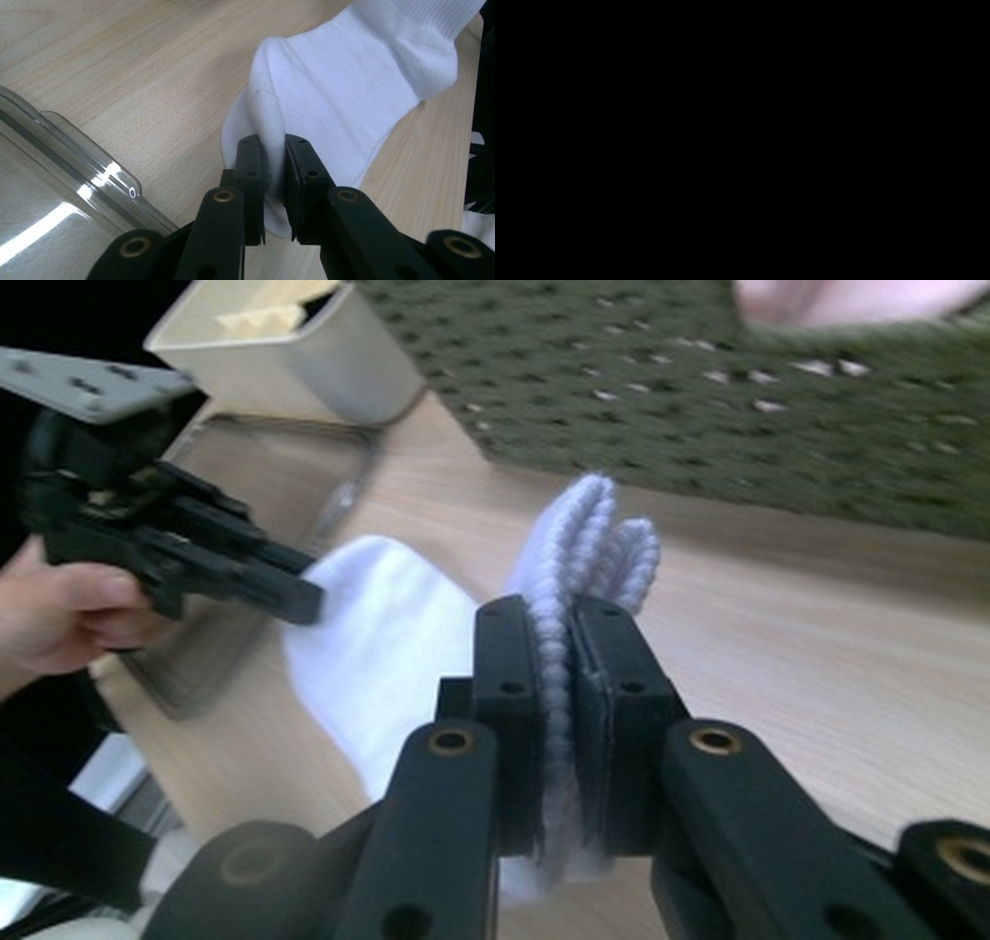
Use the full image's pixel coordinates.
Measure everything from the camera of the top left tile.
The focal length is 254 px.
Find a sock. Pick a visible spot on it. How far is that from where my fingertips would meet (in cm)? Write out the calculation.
Where the fingertips would meet: at (269, 157), depth ~ 11.4 cm
Sock: at (350, 88), depth ~ 15.5 cm
Ahead = object depth - fingertip depth = 15.5 - 11.4 = 4.1 cm
Right of the fingertips ~ 5.3 cm
Down from the fingertips ~ -3.9 cm
Distance = sqrt(ahead**2 + right**2 + down**2) = sqrt(4.1**2 + 5.3**2 + (-3.9)**2) = 7.8 cm
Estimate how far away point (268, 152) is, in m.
0.090
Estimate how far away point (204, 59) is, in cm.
12.9
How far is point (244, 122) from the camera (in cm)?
10.9
